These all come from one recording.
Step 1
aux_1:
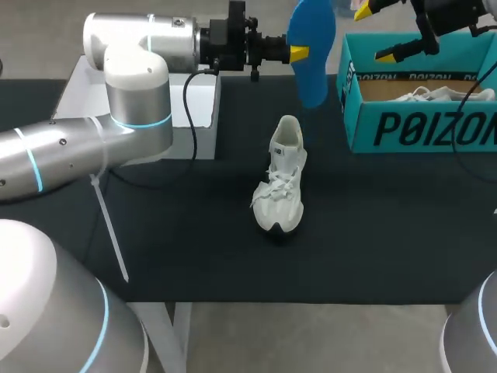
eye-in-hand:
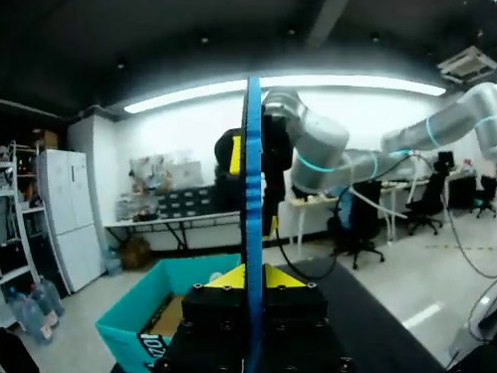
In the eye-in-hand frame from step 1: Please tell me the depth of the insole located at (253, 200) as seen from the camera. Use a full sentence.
The insole located at (253, 200) appears at a camera distance of 0.09 meters.
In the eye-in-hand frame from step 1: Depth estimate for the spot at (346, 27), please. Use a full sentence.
The spot at (346, 27) has a depth from the camera of 2.24 meters.
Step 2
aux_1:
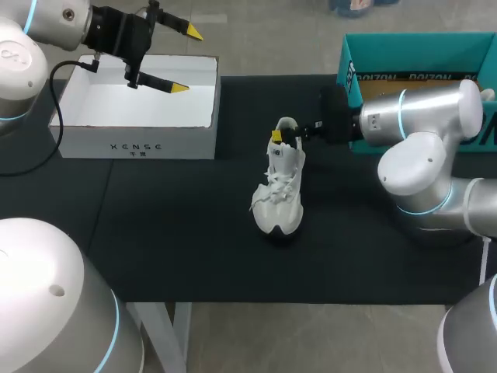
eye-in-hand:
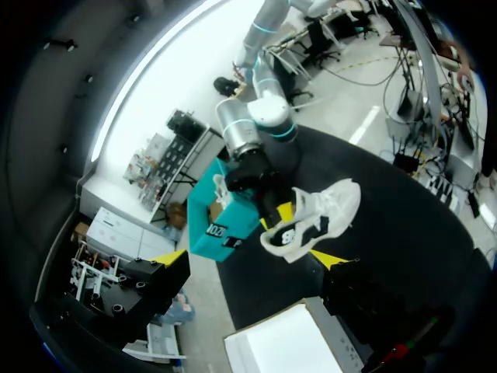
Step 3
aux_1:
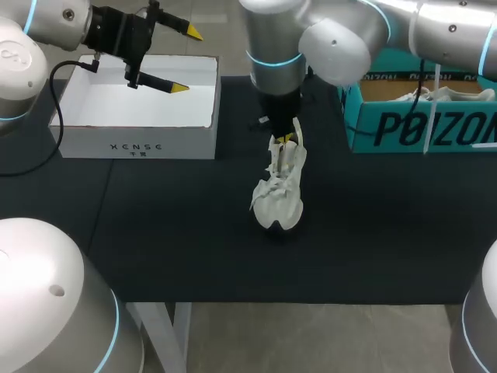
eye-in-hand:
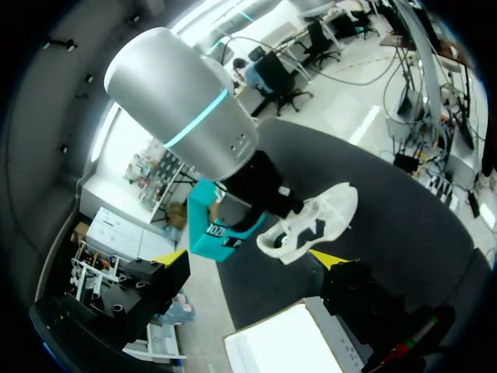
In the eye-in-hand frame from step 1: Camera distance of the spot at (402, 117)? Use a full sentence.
The camera's distance to the spot at (402, 117) comes out to 3.01 meters.
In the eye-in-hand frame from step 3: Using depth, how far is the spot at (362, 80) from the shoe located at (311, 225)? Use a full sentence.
In the real scene, the spot at (362, 80) and the shoe located at (311, 225) are separated by 2.29 meters, point to point.
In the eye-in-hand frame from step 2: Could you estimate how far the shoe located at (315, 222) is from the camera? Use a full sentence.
The shoe located at (315, 222) sits 0.35 meters from the camera.
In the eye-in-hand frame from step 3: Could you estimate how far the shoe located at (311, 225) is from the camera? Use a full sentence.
The camera sees the shoe located at (311, 225) at a depth of 0.36 meters.
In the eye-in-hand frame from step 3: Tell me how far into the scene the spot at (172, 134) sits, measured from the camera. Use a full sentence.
Looking through the camera, the spot at (172, 134) is about 0.14 meters away.
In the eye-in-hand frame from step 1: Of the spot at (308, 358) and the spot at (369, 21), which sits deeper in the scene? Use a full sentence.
Between the spot at (308, 358) and the spot at (369, 21), the greater distance from the camera belongs to the spot at (369, 21).
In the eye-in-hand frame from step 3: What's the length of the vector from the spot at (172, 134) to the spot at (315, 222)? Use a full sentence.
In the real scene, the spot at (172, 134) and the spot at (315, 222) are separated by 0.34 meters, point to point.
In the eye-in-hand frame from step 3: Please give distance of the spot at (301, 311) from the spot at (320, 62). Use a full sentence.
In the real scene, the spot at (301, 311) and the spot at (320, 62) are separated by 3.66 meters, point to point.
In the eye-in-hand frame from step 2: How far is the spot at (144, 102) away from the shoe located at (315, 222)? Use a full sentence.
Measured point to point, the spot at (144, 102) and the shoe located at (315, 222) are 3.39 meters apart.
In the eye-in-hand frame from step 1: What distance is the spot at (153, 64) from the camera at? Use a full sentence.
By my estimate, the spot at (153, 64) is 2.72 meters from the camera.
